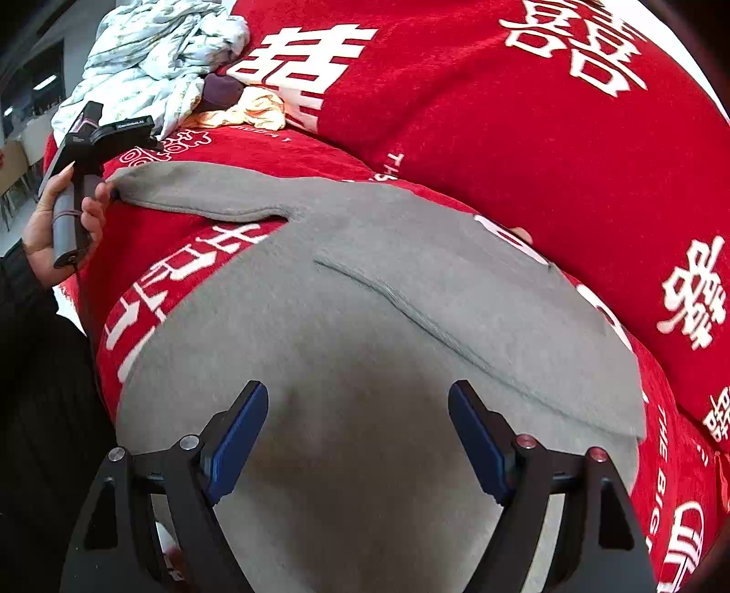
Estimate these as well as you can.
Input: Check whether the point at (413, 448) lies at a greater depth than the point at (522, 397). (yes/no)
Output: No
Input: what depth is the red printed cover near (524, 137) at
Answer in centimeters. It may not be in the frame, in which case answer "n/a".
Output: The camera is 28.4 centimetres from the red printed cover near (524, 137).
Input: how about the point at (222, 157), is it farther than 50 centimetres from the camera
(yes/no)
Output: No
